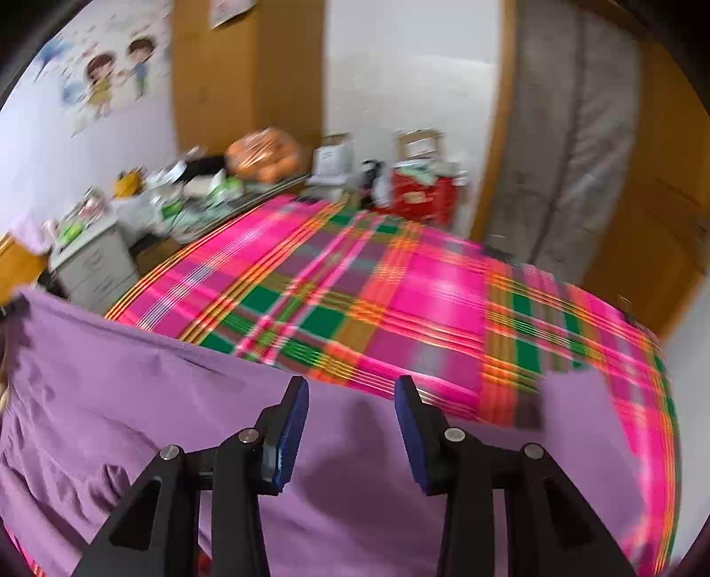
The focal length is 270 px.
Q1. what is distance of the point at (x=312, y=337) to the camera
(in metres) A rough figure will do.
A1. 0.23 metres or so.

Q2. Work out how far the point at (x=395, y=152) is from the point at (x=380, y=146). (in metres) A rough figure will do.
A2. The distance is about 0.09 metres.

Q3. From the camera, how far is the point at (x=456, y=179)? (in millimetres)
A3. Roughly 1118 millimetres.

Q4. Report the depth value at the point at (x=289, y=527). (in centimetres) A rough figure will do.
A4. About 12 centimetres from the camera.

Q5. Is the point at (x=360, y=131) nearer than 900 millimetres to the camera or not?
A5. No

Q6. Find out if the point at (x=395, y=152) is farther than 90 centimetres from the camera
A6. Yes

